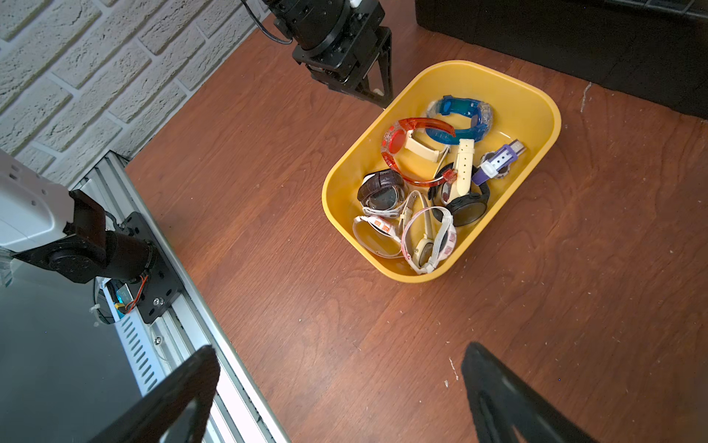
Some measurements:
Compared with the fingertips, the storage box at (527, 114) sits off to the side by 20.5 centimeters to the right.
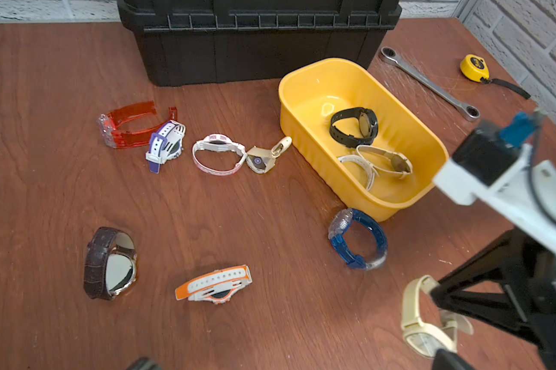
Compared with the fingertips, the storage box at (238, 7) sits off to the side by 8.3 centimeters to the left.
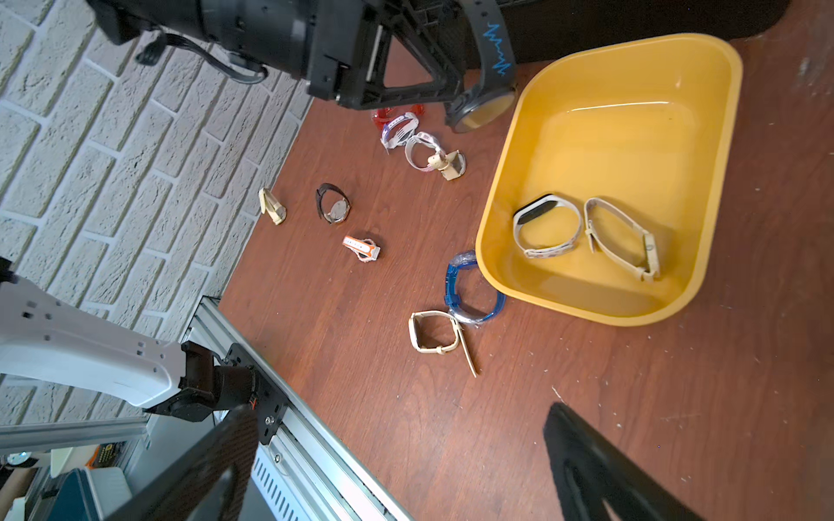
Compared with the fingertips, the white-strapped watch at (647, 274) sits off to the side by 20.8 centimeters to the right.
